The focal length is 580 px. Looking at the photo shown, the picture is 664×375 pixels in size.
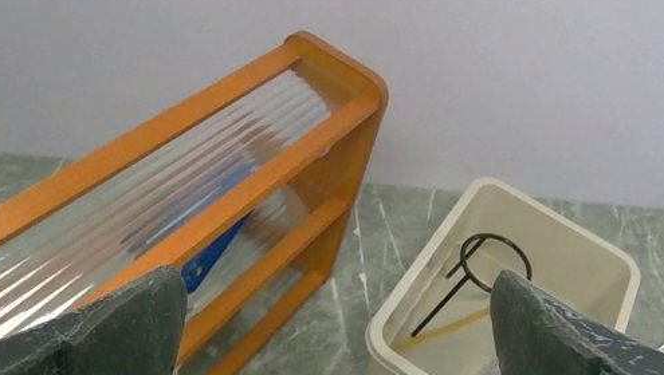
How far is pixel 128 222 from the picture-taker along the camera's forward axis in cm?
42.2

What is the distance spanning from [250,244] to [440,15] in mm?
338

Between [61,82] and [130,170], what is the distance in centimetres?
36.8

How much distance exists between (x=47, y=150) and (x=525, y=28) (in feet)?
2.041

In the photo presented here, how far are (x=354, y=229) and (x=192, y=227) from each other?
42.9cm

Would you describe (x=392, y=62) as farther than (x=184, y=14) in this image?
Yes

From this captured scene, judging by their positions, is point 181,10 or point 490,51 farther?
point 490,51

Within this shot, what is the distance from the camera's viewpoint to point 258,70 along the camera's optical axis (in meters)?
0.489

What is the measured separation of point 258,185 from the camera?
405mm

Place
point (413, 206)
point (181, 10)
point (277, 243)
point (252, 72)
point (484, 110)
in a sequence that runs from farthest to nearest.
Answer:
point (413, 206)
point (484, 110)
point (181, 10)
point (277, 243)
point (252, 72)

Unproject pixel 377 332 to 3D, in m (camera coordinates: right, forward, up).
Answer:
(0.041, 0.511, -0.130)

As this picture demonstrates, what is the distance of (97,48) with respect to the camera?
669 mm

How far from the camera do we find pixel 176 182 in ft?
1.368

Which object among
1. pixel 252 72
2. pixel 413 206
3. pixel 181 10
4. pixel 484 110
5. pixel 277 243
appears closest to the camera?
pixel 252 72

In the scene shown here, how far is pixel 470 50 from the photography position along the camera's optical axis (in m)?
0.694

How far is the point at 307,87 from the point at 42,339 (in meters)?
0.446

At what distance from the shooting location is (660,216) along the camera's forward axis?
0.922m

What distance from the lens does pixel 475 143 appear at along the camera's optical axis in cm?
80.6

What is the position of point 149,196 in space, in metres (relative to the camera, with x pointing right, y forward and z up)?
(-0.125, 0.405, -0.006)

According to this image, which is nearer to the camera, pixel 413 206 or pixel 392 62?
pixel 392 62

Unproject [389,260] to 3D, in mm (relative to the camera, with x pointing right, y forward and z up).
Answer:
(77, 757, -96)

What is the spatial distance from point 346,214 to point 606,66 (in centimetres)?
39.6

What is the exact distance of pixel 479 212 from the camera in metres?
0.687
